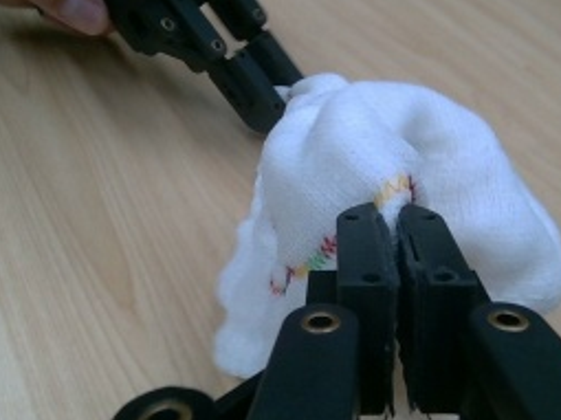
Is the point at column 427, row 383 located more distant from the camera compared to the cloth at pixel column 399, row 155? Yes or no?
no
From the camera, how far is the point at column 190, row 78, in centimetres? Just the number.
28.2
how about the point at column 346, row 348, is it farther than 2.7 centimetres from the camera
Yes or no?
yes
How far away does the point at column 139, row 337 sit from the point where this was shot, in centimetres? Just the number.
18.3
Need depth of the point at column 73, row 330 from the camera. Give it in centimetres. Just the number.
18.4
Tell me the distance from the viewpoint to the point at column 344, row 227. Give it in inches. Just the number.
3.7
